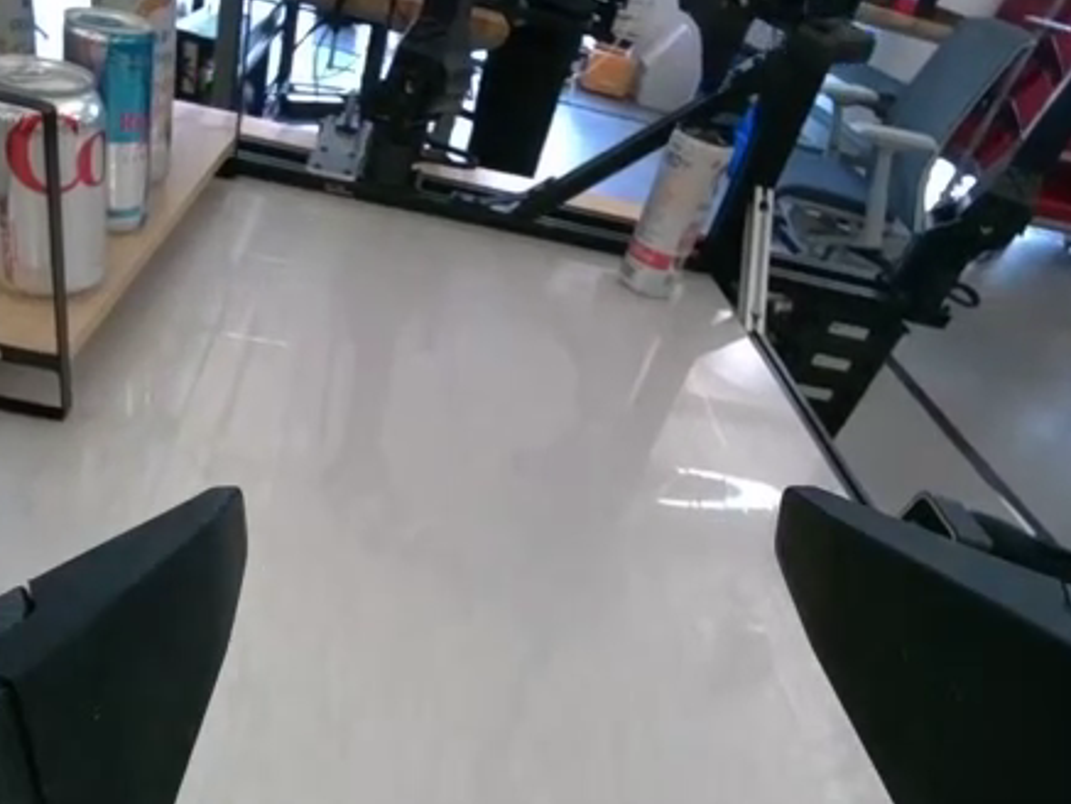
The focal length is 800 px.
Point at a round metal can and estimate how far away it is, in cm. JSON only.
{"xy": [109, 42], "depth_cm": 47.5}
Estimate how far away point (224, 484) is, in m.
0.45
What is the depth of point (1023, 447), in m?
2.49
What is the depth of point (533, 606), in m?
0.43
